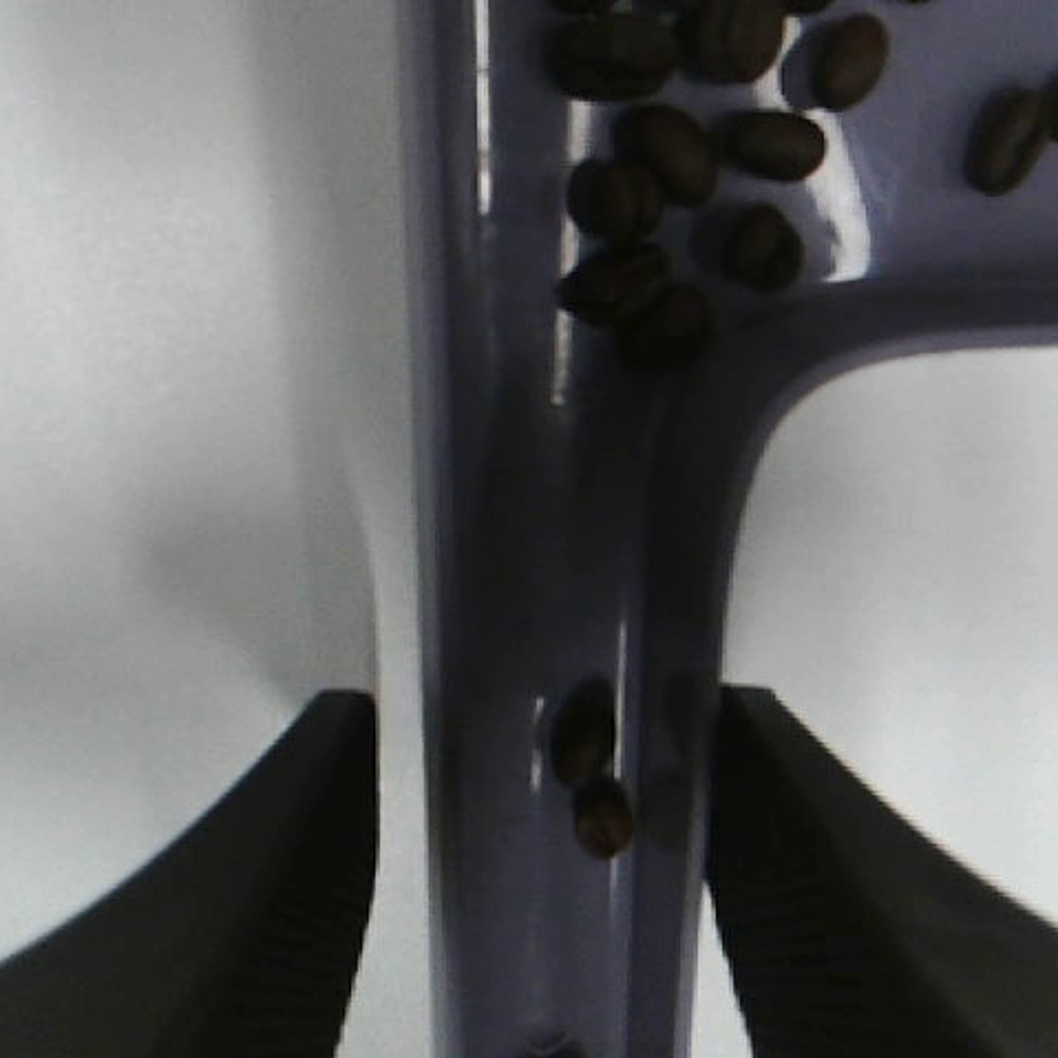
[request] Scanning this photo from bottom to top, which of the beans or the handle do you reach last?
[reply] The beans.
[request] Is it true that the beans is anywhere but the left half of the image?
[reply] Yes.
